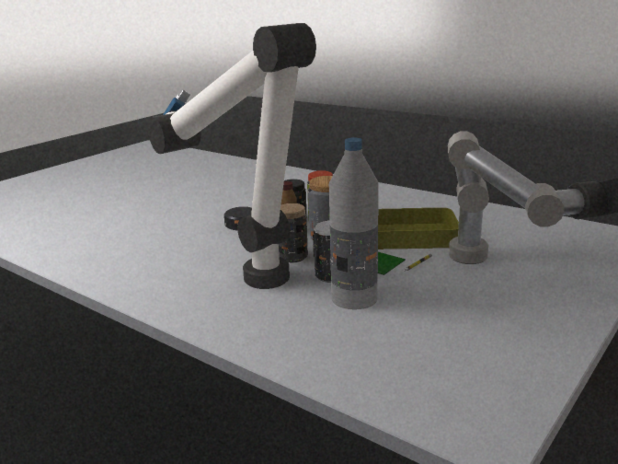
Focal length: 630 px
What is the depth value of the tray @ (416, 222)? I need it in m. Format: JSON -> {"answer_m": 1.54}
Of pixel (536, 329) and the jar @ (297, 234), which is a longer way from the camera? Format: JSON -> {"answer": "jar @ (297, 234)"}
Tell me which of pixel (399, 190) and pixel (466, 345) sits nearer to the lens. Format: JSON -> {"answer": "pixel (466, 345)"}
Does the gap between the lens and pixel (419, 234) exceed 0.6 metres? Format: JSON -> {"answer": true}
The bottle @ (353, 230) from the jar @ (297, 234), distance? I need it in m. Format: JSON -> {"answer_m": 0.25}
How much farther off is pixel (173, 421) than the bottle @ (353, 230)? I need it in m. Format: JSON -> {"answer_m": 0.89}
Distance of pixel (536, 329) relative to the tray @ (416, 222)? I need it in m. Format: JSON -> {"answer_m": 0.51}
